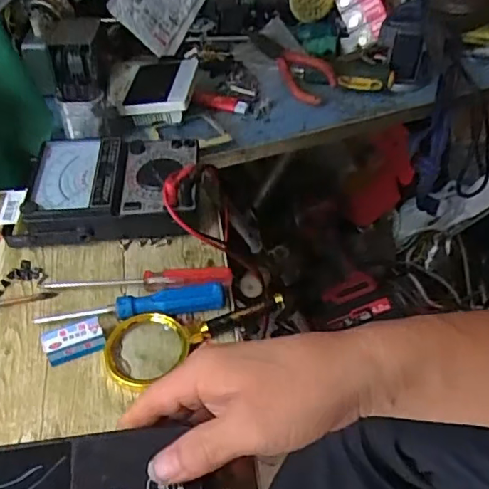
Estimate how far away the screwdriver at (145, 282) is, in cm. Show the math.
Opposite edges: (38, 284), (231, 275)
Actual size parallel to the image plane ≈ 17.1 cm
Size in the image = √((231 − 38)² + (284 − 275)²) = 193 px
Focal length ≈ 550 px
Distance from the camera = focal length × actual size / size in the image = 550 × 17.1 / 193 = 48.7 cm
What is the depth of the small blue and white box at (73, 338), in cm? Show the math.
Opposite edges: (42, 351), (104, 330)
Actual size parallel to the image plane ≈ 5.3 cm
Size in the image = √((104 − 42)² + (351 − 330)²) = 65 px
Distance from the camera = focal length × actual size / size in the image = 550 × 5.3 / 65 = 44.8 cm
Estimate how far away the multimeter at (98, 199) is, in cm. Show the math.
Opposite edges: (2, 235), (179, 226)
Actual size parallel to the image plane ≈ 17.6 cm
Size in the image = √((179 − 2)² + (235 − 226)²) = 177 px
Distance from the camera = focal length × actual size / size in the image = 550 × 17.6 / 177 = 54.7 cm
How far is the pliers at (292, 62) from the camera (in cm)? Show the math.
Opposite edges: (249, 39), (337, 83)
Actual size parallel to the image plane ≈ 12.5 cm
Size in the image = √((337 − 249)² + (83 − 39)²) = 98 px
Distance from the camera = focal length × actual size / size in the image = 550 × 12.5 / 98 = 70.2 cm
